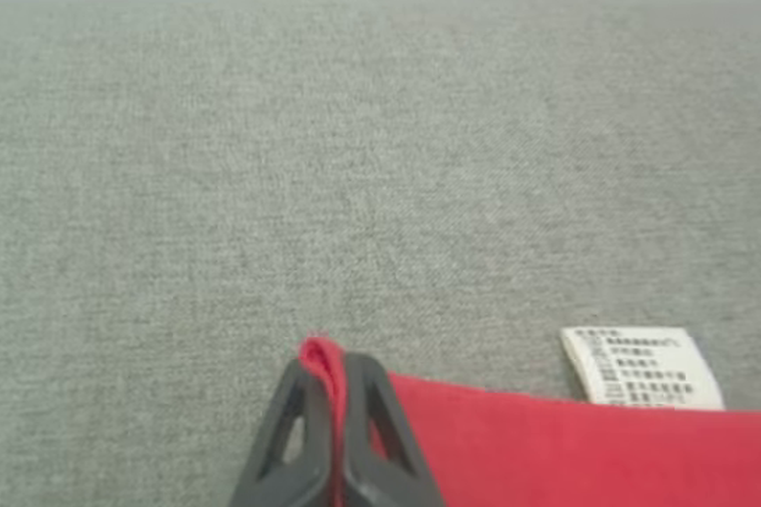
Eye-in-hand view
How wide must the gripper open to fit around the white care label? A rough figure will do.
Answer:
17 millimetres
